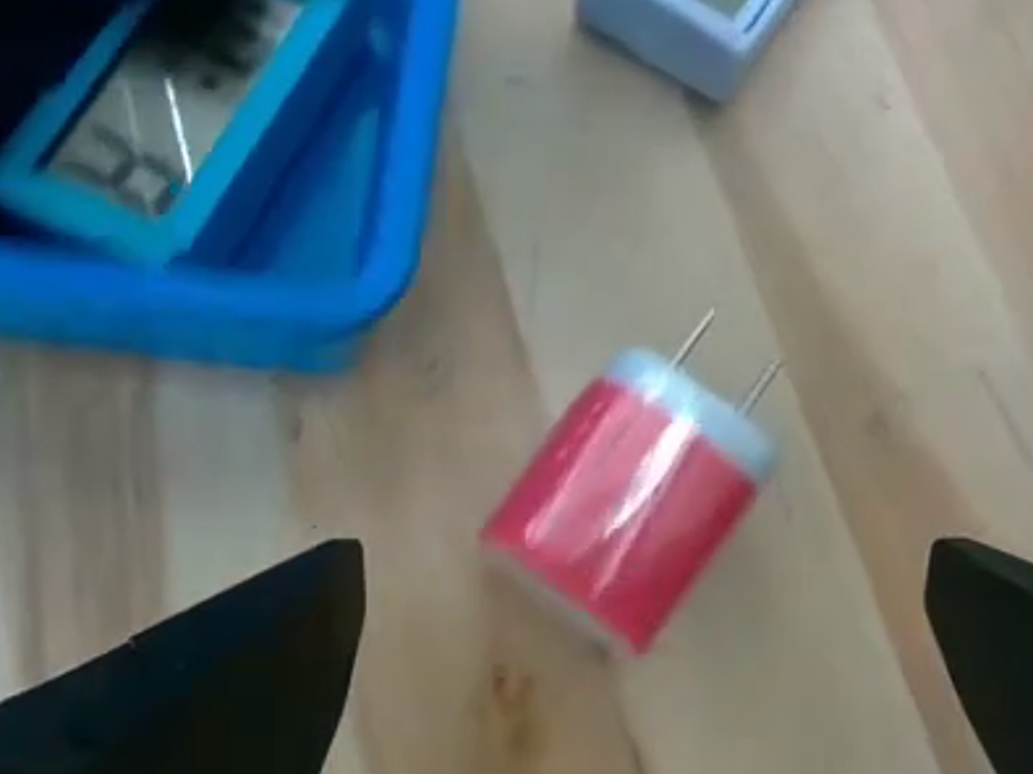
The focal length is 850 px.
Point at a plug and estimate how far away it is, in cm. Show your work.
Location: (631, 505)
Opposite edges: (552, 604), (708, 391)
Apparent span = √((708 − 552)² + (604 − 391)²) = 264 px
True span ≈ 3.5 cm
Depth = focal length × true span ÷ apparent span = 850 × 3.5 ÷ 264 = 11.3 cm
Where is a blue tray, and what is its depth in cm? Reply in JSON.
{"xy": [124, 309], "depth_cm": 8.4}
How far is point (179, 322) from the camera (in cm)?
8.5
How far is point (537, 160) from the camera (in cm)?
15.6
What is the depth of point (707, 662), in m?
0.136
